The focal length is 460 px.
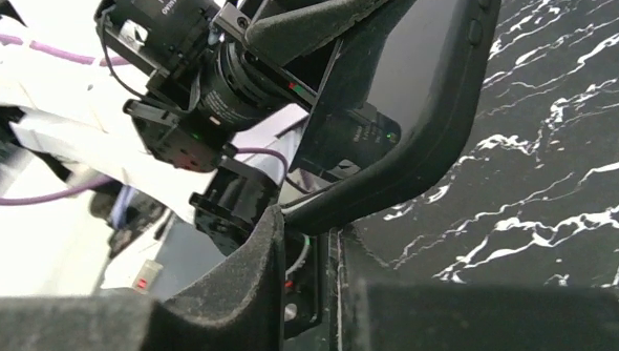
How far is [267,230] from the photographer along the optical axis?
11.7 centimetres

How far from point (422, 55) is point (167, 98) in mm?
245

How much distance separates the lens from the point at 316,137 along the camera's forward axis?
138 mm

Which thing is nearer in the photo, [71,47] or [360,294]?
[360,294]

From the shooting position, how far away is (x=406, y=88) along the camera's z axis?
0.337ft

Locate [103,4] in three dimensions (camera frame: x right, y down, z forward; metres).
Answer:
(-0.114, -0.095, 0.256)

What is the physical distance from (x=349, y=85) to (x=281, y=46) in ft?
0.198

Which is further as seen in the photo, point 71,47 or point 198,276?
point 198,276

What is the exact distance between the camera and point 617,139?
1.181 feet

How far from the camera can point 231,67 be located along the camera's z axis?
26.0cm

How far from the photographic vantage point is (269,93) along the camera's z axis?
258 mm

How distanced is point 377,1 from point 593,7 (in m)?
0.452

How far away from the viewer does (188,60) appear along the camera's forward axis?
27.8cm

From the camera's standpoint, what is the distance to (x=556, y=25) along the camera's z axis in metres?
0.497

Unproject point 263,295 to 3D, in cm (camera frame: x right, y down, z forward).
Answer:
(-0.8, 2.1, 8.0)

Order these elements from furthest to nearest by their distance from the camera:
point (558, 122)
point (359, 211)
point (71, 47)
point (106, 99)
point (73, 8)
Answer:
1. point (73, 8)
2. point (558, 122)
3. point (71, 47)
4. point (106, 99)
5. point (359, 211)

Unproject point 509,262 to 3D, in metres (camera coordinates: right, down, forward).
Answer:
(0.161, 0.070, 0.359)

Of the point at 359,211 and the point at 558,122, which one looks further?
the point at 558,122

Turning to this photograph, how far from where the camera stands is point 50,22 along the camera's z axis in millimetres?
666

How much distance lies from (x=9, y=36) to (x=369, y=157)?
1.324 ft

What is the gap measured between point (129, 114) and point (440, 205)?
0.960 ft

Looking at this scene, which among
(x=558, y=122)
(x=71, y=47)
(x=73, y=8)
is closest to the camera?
(x=71, y=47)

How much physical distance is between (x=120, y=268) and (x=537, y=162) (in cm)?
71.2
